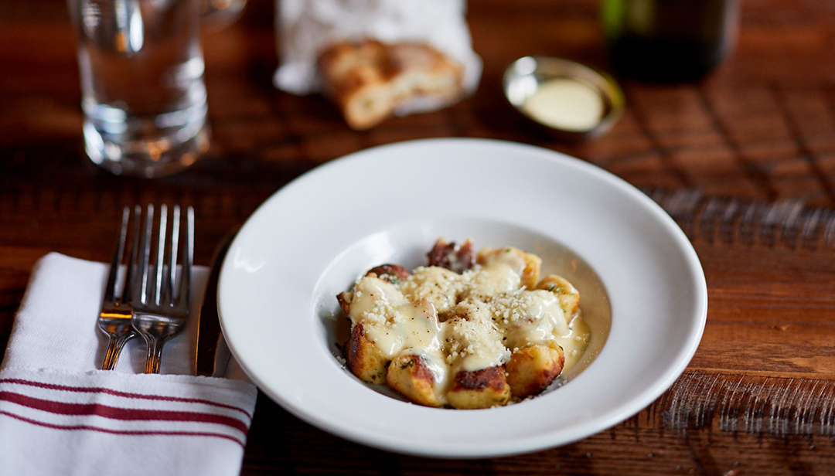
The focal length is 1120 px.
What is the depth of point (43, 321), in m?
0.564
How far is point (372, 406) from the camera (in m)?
0.496
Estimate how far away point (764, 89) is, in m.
0.816
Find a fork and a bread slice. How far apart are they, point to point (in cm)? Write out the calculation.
Fork: pixel (161, 285), depth ≈ 58.2 cm
Bread slice: pixel (386, 78), depth ≈ 77.3 cm
Offset across the image ≈ 17.5 cm
Depth offset = 77.3 - 58.2 = 19.1 cm
Total distance = √(offset across the image² + depth offset²) = √(17.5² + 19.1²) = 25.9 cm
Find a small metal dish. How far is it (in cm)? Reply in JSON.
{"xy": [557, 69], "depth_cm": 80.0}
